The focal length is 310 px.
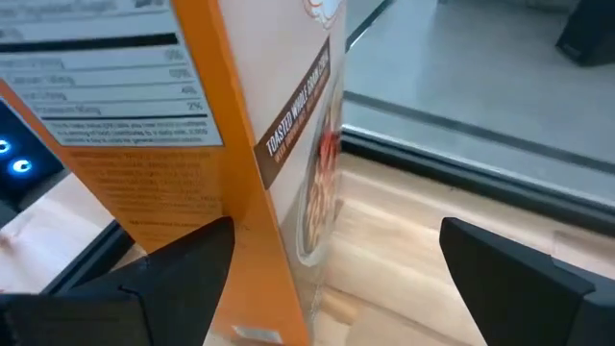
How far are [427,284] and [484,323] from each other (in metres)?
0.175

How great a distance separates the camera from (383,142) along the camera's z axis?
0.328 metres

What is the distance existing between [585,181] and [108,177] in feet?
5.553

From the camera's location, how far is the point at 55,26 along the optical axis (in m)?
0.064

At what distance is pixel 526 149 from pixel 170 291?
169.5 centimetres

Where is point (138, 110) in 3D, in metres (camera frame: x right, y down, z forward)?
(-0.043, -0.017, 0.078)

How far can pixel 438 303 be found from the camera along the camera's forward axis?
0.237 meters

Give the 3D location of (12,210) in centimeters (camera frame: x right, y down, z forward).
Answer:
(-111.9, 13.1, 115.7)

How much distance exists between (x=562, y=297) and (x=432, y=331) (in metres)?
0.191

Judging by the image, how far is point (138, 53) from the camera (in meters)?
0.067

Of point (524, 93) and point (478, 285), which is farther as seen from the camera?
point (524, 93)

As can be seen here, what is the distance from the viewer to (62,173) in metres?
1.632

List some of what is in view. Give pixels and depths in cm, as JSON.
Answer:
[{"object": "box", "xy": [192, 144], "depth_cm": 8.5}]

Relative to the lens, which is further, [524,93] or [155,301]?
[524,93]

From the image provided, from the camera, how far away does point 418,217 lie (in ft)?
0.935

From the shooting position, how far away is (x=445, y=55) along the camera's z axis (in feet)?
6.395

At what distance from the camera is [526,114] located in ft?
5.114
